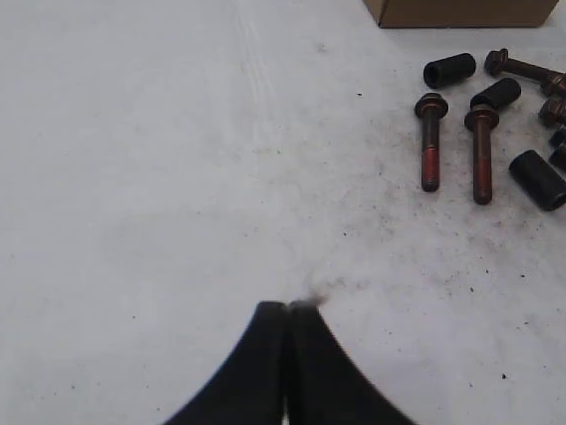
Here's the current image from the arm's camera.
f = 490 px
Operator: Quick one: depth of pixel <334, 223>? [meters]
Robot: around 0.257 m
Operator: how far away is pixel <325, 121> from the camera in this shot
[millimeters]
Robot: around 309 mm
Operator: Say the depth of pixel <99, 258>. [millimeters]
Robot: around 225 mm
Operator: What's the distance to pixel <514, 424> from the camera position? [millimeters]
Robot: around 204 mm
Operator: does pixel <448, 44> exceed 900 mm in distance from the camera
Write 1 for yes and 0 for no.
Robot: 0
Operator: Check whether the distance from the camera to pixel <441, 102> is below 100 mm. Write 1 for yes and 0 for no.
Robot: 0
